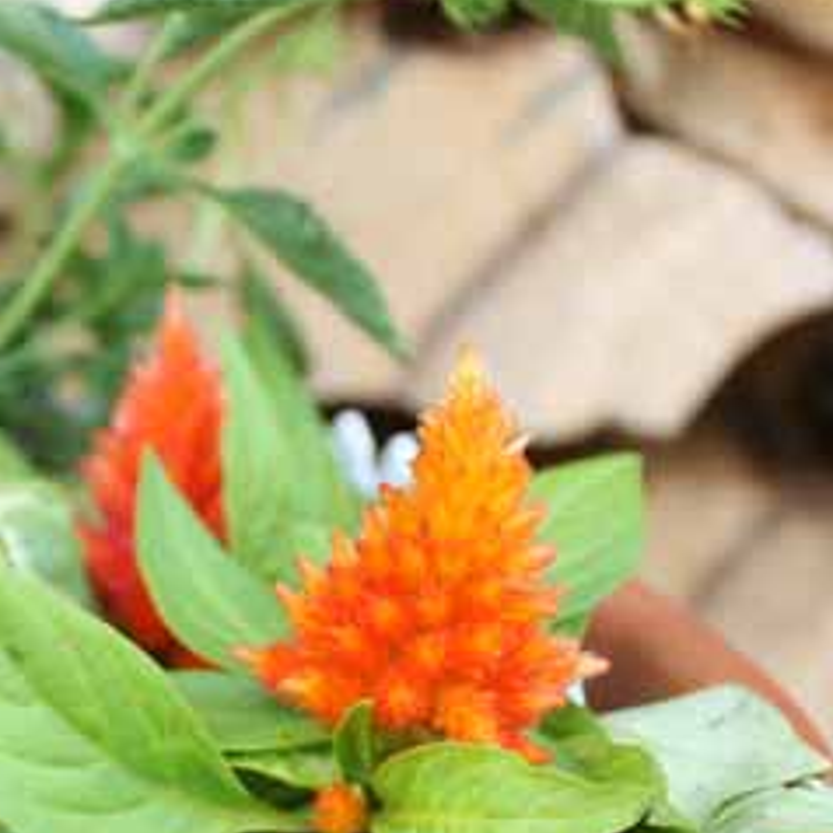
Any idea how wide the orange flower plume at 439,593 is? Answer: approximately 41 mm
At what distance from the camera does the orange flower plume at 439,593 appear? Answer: approximately 405 mm
